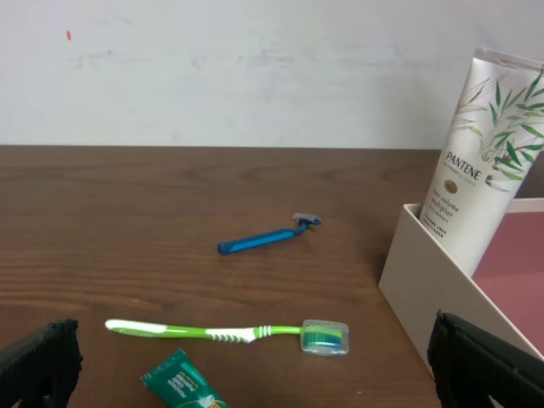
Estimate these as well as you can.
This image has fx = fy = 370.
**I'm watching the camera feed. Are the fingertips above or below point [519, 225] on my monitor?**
below

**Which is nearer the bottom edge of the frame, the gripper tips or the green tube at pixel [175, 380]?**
the green tube at pixel [175, 380]

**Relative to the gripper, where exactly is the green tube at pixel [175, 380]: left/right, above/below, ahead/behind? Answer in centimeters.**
left 4.9 cm, down 14.5 cm, forward 10.0 cm

